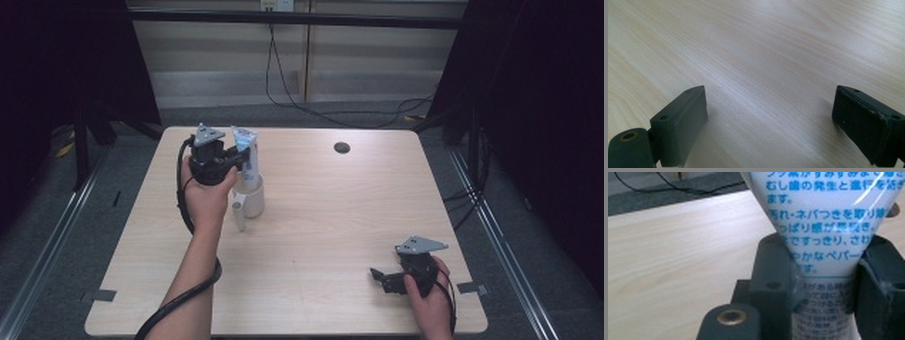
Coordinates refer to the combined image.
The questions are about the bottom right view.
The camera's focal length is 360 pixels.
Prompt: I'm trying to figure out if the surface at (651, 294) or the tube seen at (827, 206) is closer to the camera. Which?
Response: The tube seen at (827, 206), I think.

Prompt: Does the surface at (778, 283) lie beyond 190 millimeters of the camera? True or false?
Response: False.

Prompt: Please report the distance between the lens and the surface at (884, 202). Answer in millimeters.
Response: 86 millimeters.

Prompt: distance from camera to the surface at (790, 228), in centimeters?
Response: 8.9 centimeters from the camera.

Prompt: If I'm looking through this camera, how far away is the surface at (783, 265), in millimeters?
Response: I'd estimate 85 millimeters.

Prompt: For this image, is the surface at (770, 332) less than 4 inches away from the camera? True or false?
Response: True.

